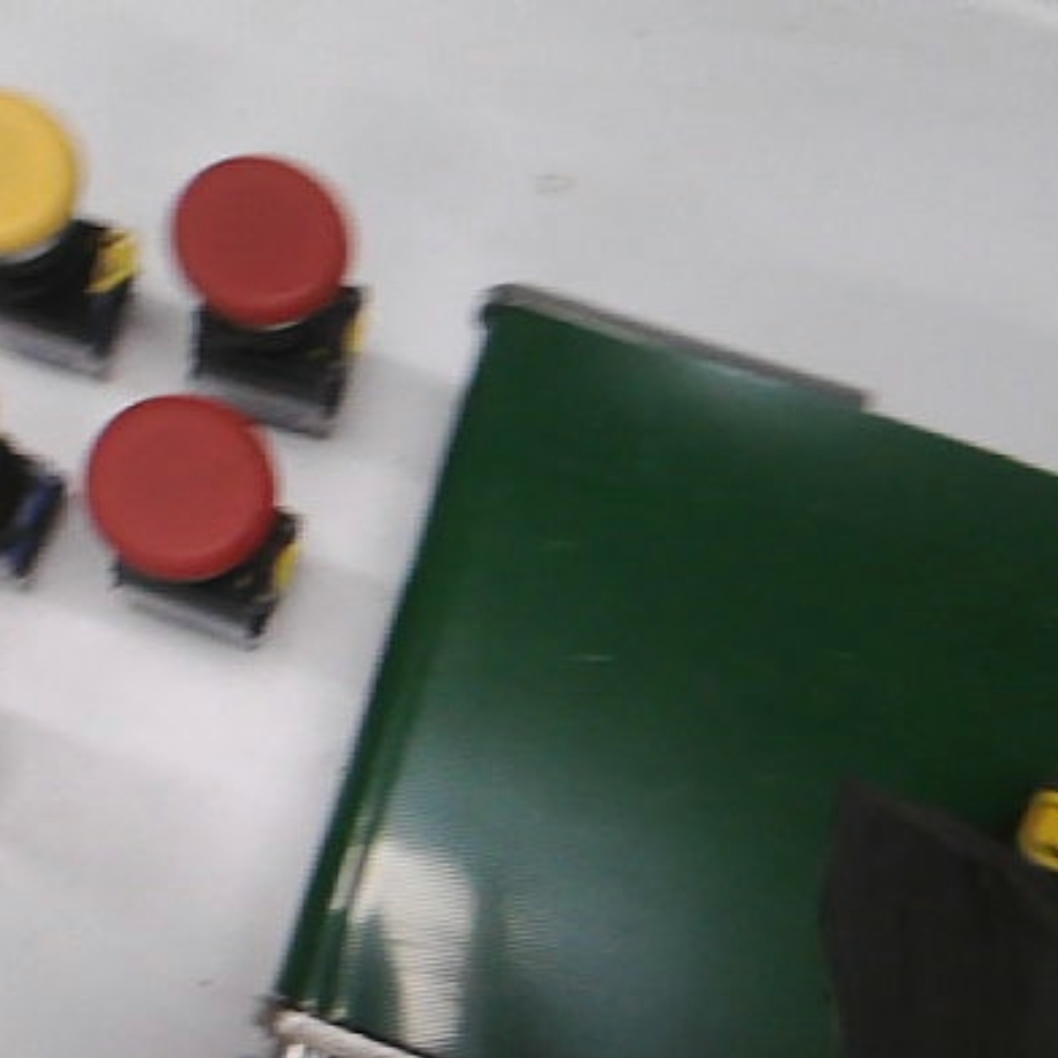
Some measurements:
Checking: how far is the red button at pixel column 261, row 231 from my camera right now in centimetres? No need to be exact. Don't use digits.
Twenty-seven centimetres
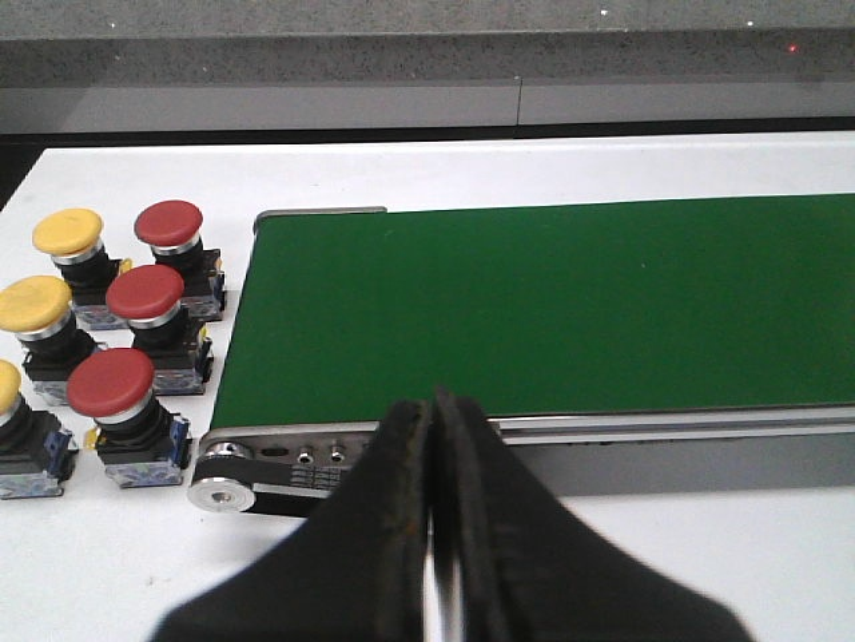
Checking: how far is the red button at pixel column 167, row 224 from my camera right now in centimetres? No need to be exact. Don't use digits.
Thirty-eight centimetres
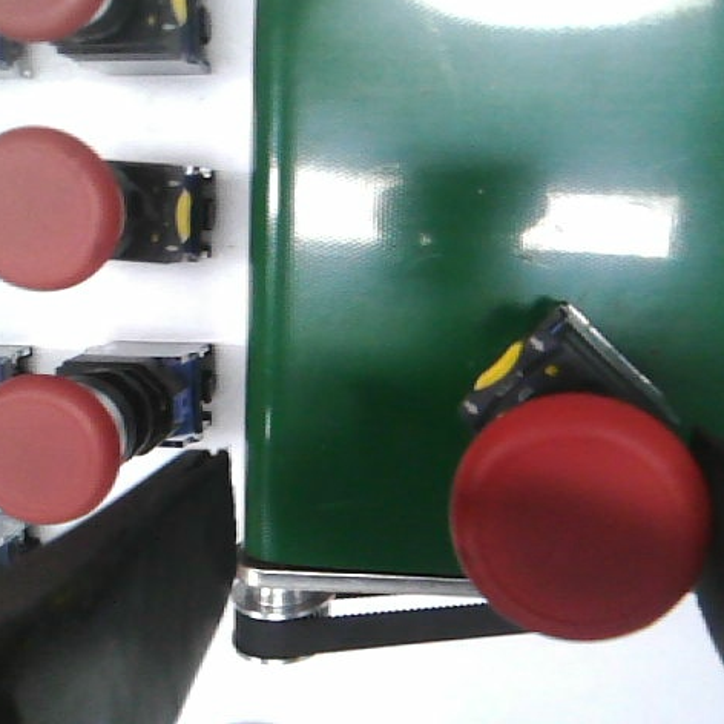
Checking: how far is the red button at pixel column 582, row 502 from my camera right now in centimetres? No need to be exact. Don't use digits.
Eleven centimetres
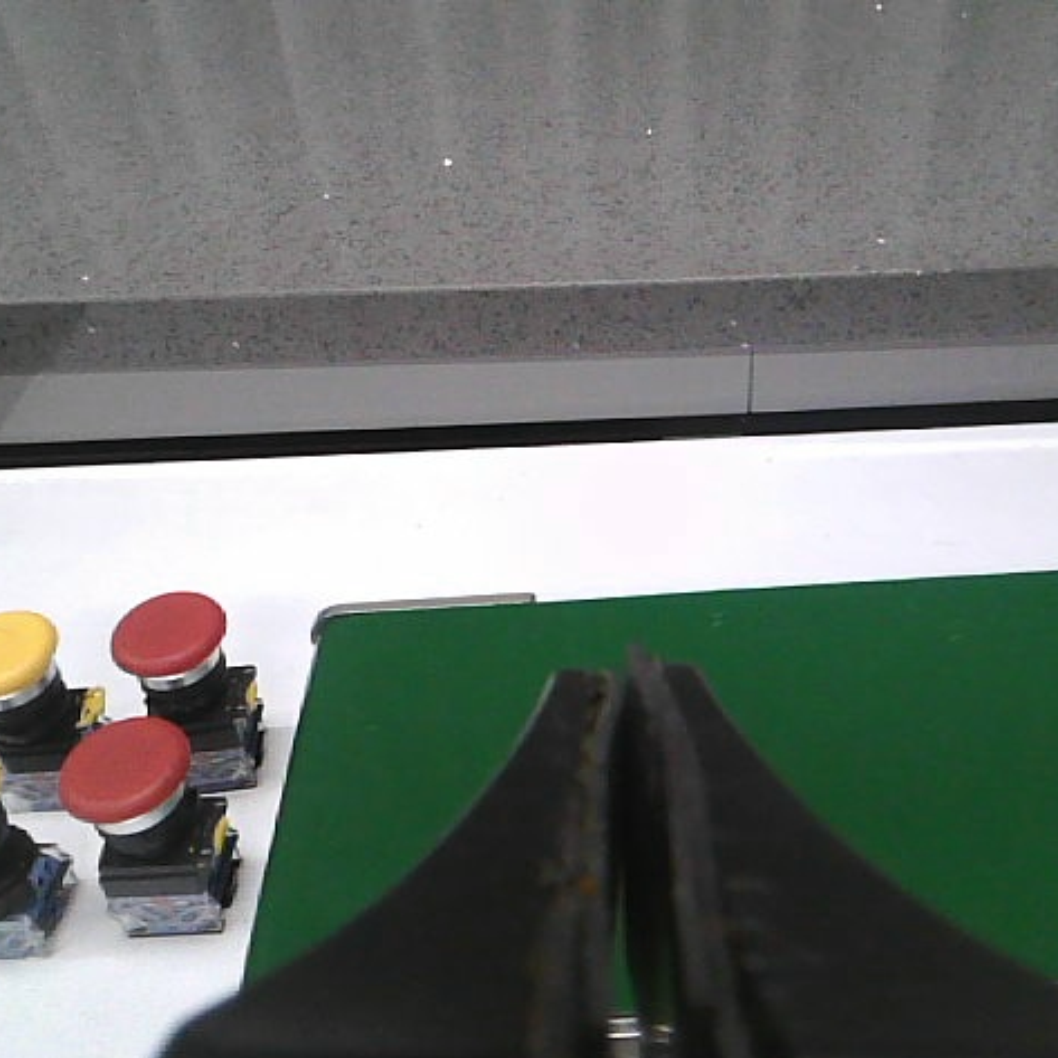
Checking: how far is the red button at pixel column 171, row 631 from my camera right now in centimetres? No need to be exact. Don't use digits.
Thirty-eight centimetres
